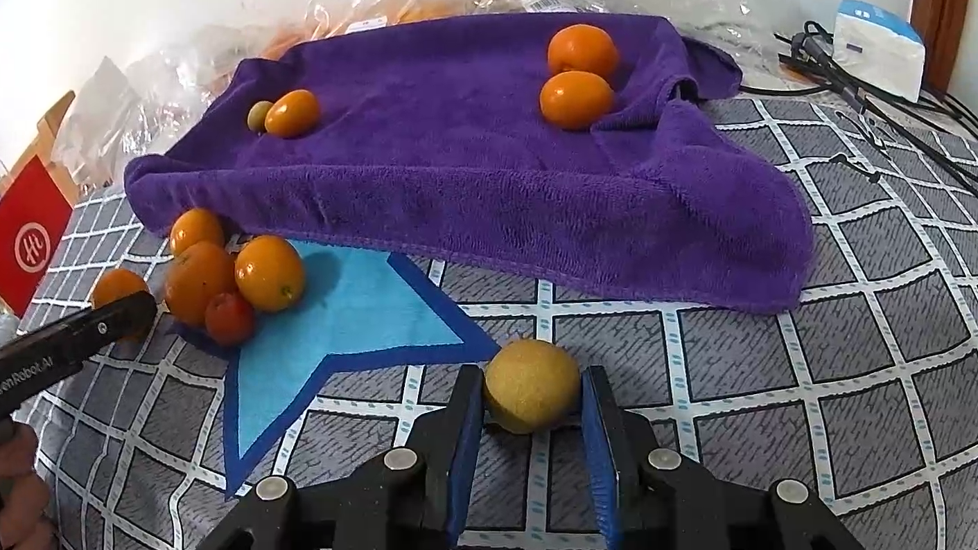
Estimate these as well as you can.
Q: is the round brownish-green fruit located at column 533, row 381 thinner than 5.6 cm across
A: yes
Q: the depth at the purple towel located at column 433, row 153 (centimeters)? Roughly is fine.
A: 21
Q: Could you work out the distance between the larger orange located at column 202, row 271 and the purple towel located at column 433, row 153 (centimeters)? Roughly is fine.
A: 13
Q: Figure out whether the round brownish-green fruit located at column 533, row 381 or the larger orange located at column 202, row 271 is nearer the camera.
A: round brownish-green fruit
